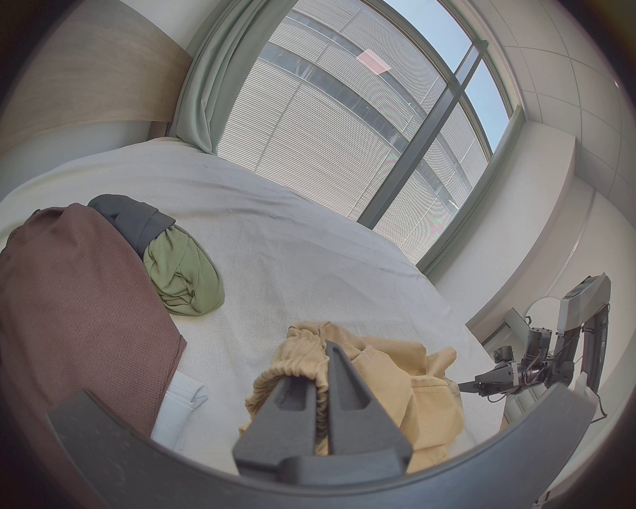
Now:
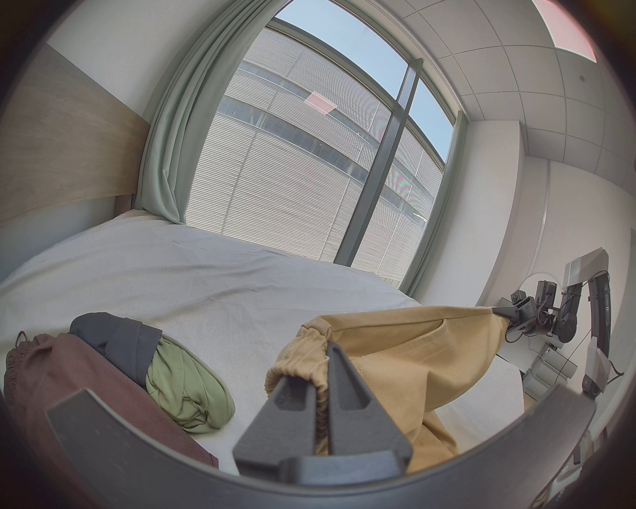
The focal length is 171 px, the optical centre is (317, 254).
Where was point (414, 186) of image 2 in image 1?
[457, 172]
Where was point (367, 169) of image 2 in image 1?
[408, 140]
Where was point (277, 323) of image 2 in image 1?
[287, 248]
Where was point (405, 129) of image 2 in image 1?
[459, 108]
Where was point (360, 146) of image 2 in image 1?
[408, 116]
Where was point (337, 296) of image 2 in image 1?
[351, 249]
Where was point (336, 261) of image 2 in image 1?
[358, 221]
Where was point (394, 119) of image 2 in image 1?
[448, 93]
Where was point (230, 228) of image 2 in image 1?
[262, 170]
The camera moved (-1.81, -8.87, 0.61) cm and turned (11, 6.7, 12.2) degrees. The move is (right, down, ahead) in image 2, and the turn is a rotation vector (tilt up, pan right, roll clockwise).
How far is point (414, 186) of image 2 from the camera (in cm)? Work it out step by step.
Match in image 1: (457, 172)
Lens distortion: too large to triangulate
Depth by eye ≈ 166.5 cm
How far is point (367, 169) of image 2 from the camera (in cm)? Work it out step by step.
Match in image 1: (408, 140)
Lens distortion: too large to triangulate
Depth by eye ≈ 144.3 cm
